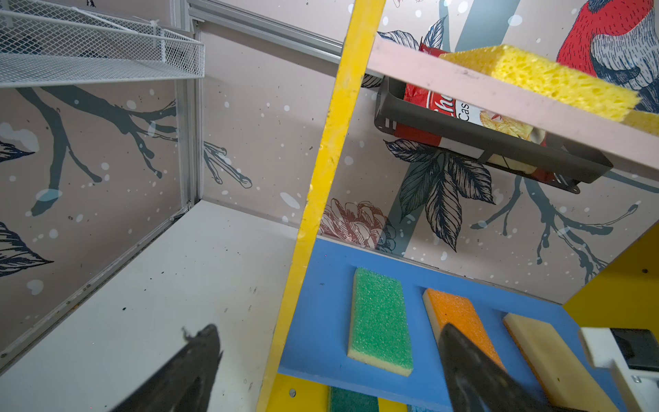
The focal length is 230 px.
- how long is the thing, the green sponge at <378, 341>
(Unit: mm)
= 111
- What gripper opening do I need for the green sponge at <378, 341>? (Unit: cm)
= 7.1
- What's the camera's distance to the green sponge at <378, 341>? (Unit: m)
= 0.259
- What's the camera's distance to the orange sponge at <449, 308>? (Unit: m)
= 0.325
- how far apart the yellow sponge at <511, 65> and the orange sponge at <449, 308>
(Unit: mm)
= 302
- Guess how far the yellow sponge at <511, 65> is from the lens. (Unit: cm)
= 11.9
